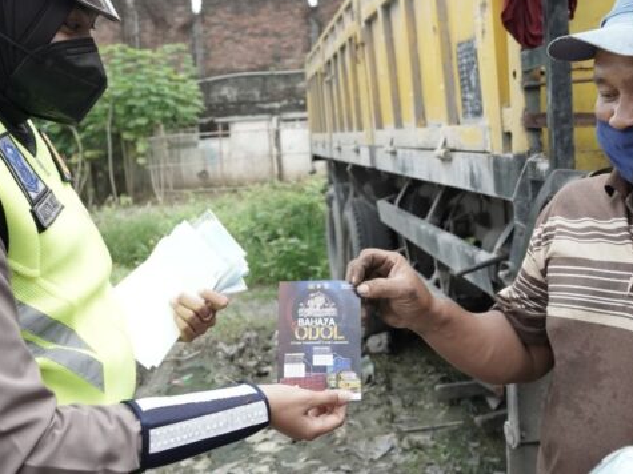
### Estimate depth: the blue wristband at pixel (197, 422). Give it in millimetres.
1262 millimetres

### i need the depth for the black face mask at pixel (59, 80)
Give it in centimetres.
134.5 centimetres

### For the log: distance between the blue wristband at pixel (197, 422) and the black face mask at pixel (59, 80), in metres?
0.460 metres

